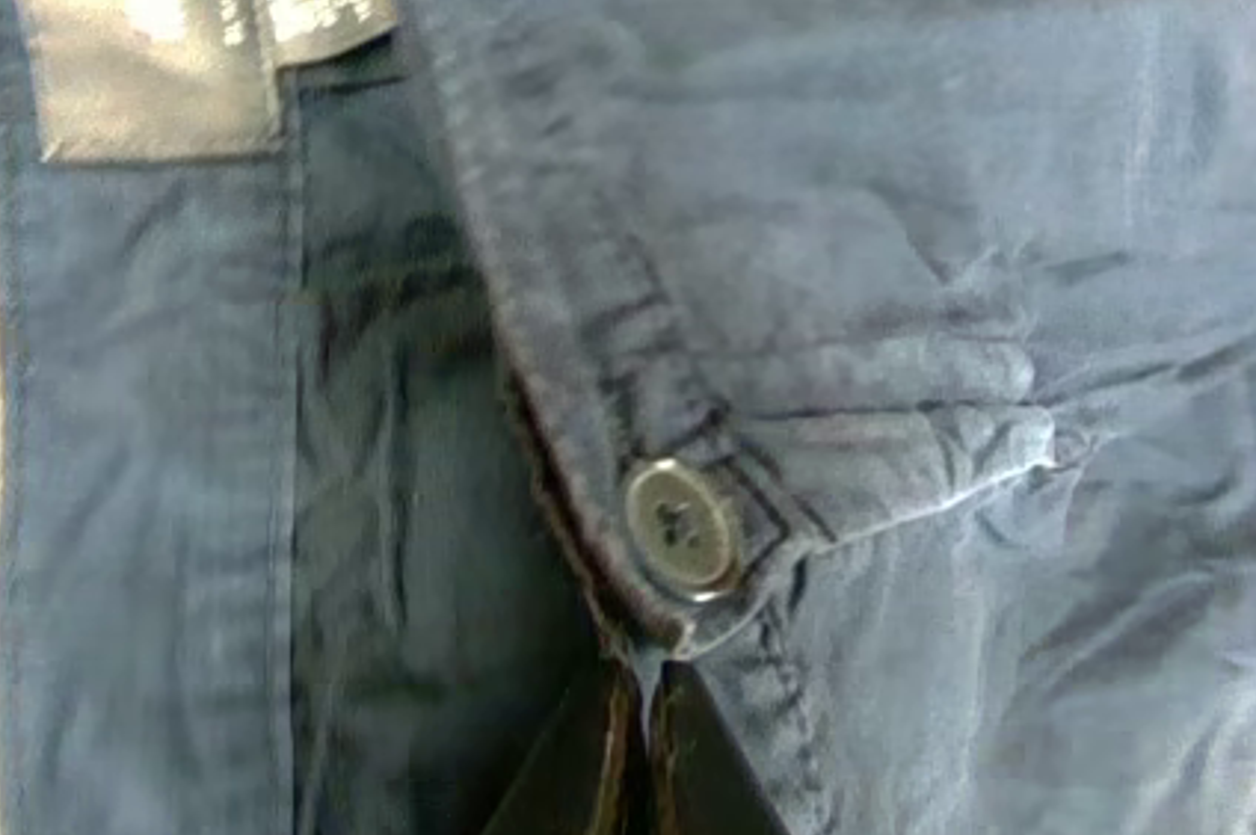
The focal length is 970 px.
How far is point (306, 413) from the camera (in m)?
0.146
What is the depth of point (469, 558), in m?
0.156
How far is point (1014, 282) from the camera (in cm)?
21.8
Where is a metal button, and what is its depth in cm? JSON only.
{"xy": [682, 522], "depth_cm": 15.7}
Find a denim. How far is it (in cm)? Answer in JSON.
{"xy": [887, 152], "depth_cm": 19.6}
